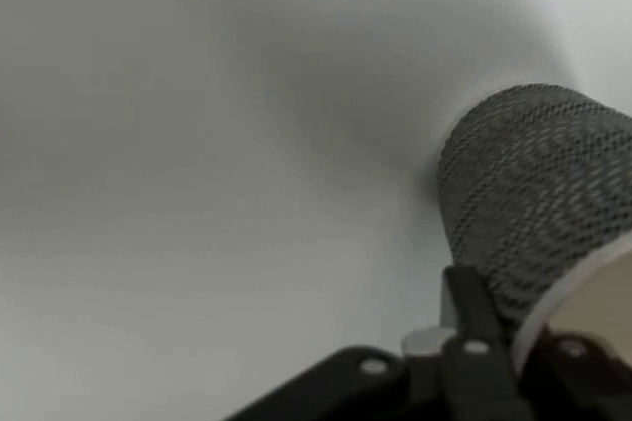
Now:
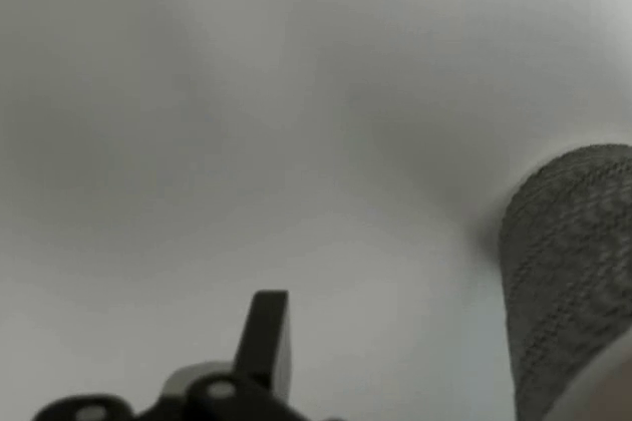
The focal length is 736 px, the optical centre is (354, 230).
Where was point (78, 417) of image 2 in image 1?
on the gripper
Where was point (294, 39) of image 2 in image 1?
out of view
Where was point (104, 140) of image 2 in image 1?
out of view
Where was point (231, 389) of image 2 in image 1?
on the gripper
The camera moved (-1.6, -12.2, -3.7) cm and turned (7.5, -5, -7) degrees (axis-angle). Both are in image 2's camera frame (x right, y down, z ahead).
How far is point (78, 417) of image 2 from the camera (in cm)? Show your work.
In image 1: it moves with the camera, so can't triangulate
Depth by eye ≈ 10.6 cm
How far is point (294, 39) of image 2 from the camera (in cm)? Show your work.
In image 1: out of view, so can't triangulate
Depth by eye ≈ 22.5 cm
